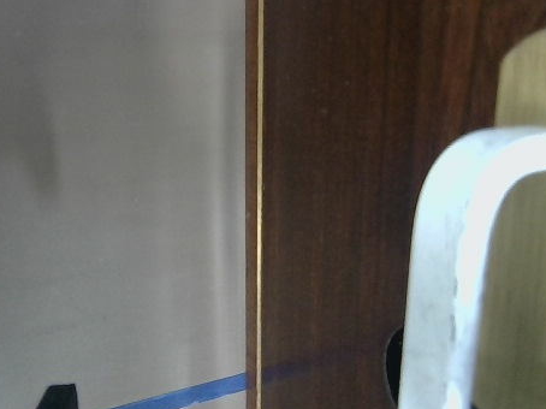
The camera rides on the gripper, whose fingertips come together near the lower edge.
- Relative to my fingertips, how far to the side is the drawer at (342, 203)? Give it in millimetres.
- Right: 39 millimetres
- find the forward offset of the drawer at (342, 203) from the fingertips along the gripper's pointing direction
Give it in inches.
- 1.9 inches
